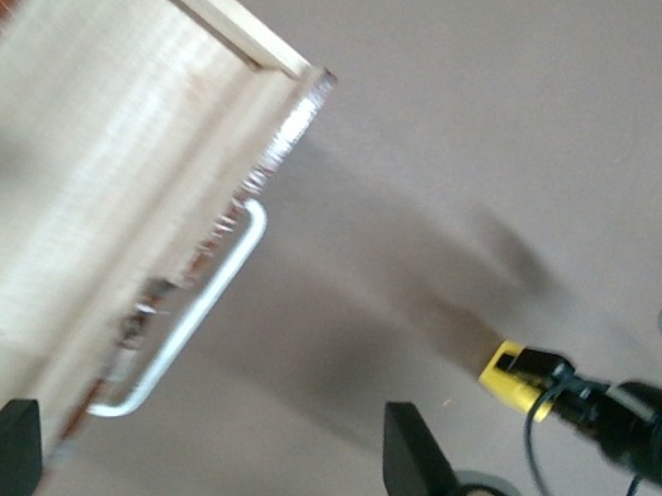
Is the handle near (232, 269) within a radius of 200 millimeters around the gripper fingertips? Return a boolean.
false

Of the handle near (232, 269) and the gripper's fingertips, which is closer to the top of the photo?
the handle near (232, 269)

